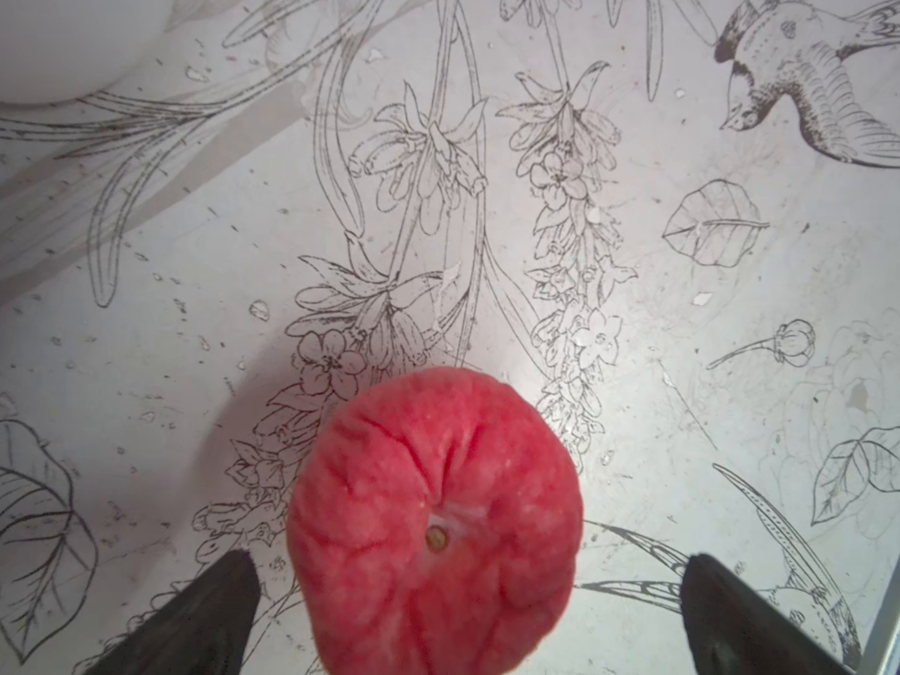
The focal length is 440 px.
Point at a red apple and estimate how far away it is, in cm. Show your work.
Pixel: (434, 526)
Opposite edges: (297, 576), (579, 492)
Apparent size = √((579 − 297)² + (576 − 492)²) = 294 px
True size ≈ 6.1 cm
Distance = focal length × true size ÷ apparent size = 440 × 6.1 ÷ 294 = 9.1 cm
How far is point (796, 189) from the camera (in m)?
0.184
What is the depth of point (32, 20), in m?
0.087
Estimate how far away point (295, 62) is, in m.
0.139
